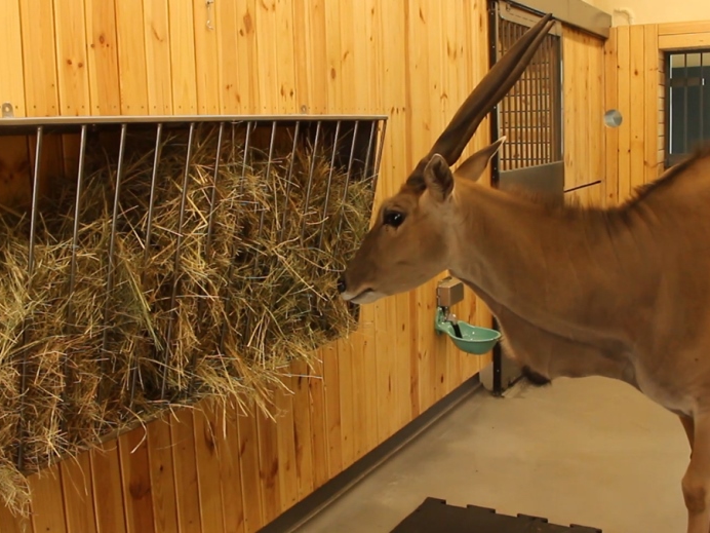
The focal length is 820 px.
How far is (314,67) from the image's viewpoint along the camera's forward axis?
255 cm

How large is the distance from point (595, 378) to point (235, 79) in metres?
2.93

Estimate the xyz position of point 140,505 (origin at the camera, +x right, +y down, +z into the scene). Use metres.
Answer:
(-0.54, 0.60, 2.05)

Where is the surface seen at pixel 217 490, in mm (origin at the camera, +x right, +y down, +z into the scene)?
(-391, 634, 2310)

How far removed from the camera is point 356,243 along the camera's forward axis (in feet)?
7.79

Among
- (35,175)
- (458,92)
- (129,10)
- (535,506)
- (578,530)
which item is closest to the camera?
(35,175)

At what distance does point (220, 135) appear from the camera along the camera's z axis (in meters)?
1.84

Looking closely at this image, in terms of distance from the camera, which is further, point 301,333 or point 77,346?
point 301,333

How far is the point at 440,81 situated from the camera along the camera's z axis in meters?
3.48

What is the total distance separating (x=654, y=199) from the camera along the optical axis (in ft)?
7.17

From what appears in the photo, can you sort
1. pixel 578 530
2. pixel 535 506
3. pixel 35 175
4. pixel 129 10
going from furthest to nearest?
pixel 535 506 → pixel 578 530 → pixel 129 10 → pixel 35 175

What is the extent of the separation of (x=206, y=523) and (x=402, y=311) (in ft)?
4.20

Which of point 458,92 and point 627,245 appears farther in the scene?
point 458,92

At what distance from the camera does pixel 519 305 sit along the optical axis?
213 cm

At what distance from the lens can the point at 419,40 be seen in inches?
128

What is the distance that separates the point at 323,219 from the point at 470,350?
1477mm

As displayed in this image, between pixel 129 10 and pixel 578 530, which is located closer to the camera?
pixel 129 10

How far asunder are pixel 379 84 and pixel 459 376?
1.56 metres

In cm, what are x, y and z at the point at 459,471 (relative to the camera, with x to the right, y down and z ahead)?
(40, 80, 318)

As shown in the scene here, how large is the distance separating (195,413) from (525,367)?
36.0 inches

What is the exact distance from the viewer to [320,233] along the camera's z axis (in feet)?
7.33

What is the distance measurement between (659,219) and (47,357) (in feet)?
5.05

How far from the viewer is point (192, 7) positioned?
6.80ft
